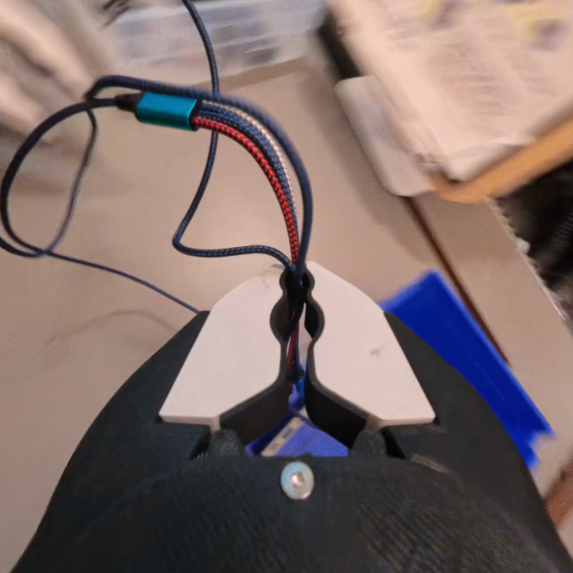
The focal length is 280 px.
1. Does the camera see the point at 566,2 at a greater distance than the teal metal sleeve at pixel 166,112?
a) No
b) Yes
b)
2. Does the gap between the lens and the point at 474,149 exceed 10 centimeters?
a) Yes
b) No
a)
3. So how far away from us is the point at 73,85 in this picture?
a) 18 centimeters
b) 26 centimeters
b)
4. Along the camera's viewing axis, how much farther is the point at 549,377 than the point at 395,321?
a) 18 centimeters
b) 34 centimeters
c) 129 centimeters
d) 67 centimeters
b)
5. Checking: how far is the point at 61,178 from my camera right now?
a) 10 centimeters
b) 17 centimeters
c) 5 centimeters
d) 32 centimeters
d)
6. What's the straight distance from the point at 61,178 over to the teal metal sleeve at pixel 166,112?
a) 46 centimeters
b) 19 centimeters
c) 30 centimeters
c)
7. What's the camera depth reading for the point at 285,65?
a) 44 centimeters
b) 20 centimeters
c) 97 centimeters
a)
